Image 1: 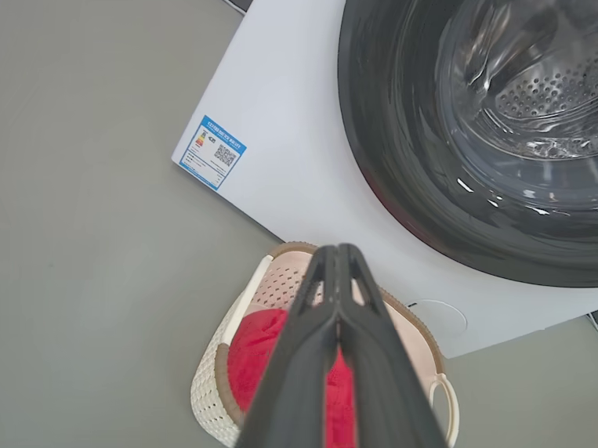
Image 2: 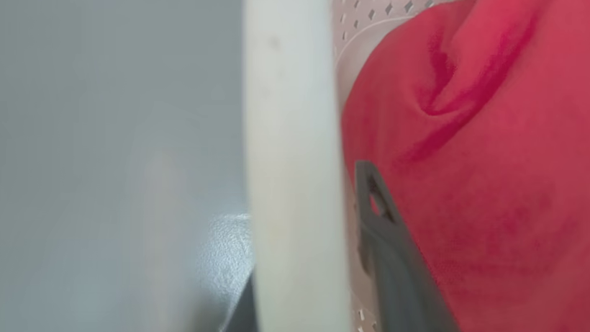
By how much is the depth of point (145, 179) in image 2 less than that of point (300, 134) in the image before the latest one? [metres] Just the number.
0.131
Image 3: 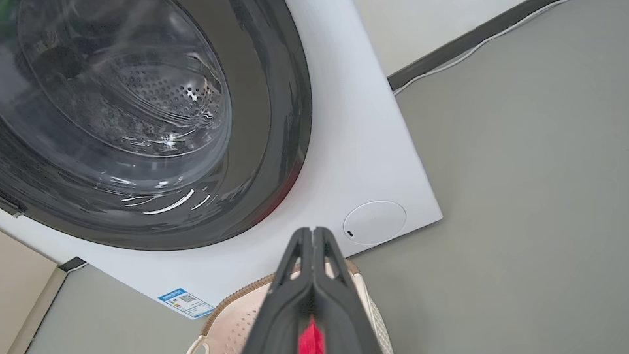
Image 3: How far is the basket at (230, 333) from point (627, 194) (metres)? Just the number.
0.707
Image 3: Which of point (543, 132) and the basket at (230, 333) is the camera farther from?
point (543, 132)
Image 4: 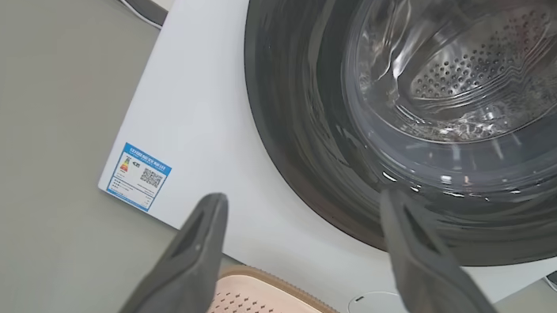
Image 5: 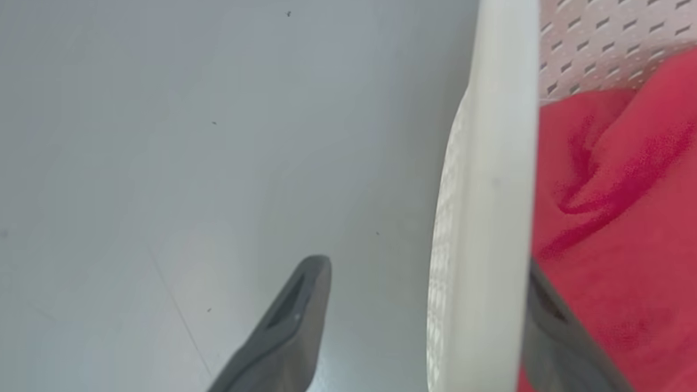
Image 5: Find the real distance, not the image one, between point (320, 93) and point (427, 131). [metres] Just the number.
0.068
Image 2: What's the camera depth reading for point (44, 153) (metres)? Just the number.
0.391
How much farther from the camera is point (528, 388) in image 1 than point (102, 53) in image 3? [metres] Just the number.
0.497
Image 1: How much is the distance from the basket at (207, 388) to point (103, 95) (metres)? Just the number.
0.533
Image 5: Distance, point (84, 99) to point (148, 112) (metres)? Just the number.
0.037
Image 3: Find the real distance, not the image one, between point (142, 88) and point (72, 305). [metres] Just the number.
1.298
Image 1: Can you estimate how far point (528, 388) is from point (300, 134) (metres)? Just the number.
0.903
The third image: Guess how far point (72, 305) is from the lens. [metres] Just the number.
1.262
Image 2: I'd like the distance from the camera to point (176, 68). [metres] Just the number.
0.377
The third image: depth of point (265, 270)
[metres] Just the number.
0.657
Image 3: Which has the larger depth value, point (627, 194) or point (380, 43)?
point (380, 43)
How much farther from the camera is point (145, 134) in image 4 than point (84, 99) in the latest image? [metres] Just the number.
0.267
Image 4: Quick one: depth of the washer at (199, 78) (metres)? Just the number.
0.477
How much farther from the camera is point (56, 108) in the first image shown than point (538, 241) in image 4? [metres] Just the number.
0.160
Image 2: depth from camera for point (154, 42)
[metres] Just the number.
0.381
